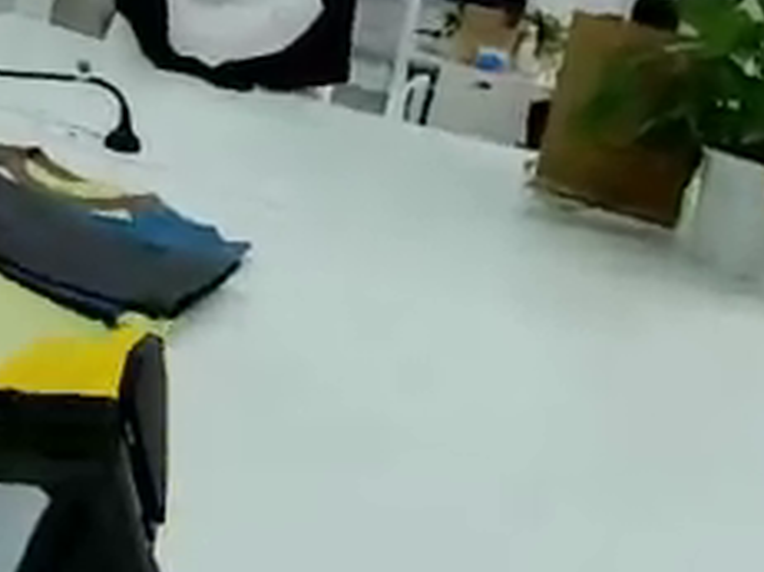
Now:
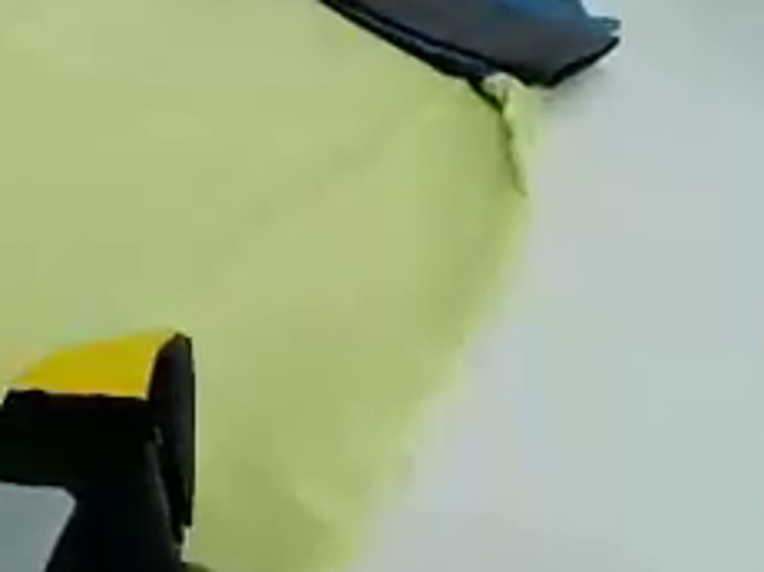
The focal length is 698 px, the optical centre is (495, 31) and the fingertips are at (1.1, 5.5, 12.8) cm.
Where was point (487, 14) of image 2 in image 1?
[122, 256]
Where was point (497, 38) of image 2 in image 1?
[128, 278]
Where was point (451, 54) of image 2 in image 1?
[87, 299]
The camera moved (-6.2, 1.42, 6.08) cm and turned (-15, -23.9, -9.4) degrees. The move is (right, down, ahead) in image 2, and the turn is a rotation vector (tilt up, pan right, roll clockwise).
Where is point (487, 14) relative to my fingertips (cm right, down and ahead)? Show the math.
In image 1: (122, 256)
Lens distortion: too large to triangulate
Depth by eye ≈ 38.7 cm
Right of the camera = (x − centre x) × depth / focal length = (487 − 495) × 38.7 / 698 = -0.4 cm
Down from the camera = (y − centre y) × depth / focal length = (14 − 31) × 38.7 / 698 = -0.9 cm
From the fingertips = (right, down, depth) − fingertips = (-0.4, -0.9, 38.7) − (1.1, 5.5, 12.8) = (-1.5, -6.4, 25.9) cm
Between the fingers? no
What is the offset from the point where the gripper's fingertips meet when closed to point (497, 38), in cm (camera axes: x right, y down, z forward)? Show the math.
In image 1: (128, 278)
Lens distortion: too large to triangulate
Depth by eye ≈ 35.7 cm
Right of the camera = (x − centre x) × depth / focal length = (497 − 495) × 35.7 / 698 = 0.1 cm
Down from the camera = (y − centre y) × depth / focal length = (38 − 31) × 35.7 / 698 = 0.4 cm
From the fingertips = (right, down, depth) − fingertips = (0.1, 0.4, 35.7) − (1.1, 5.5, 12.8) = (-1.0, -5.1, 22.9) cm
Between the fingers? no
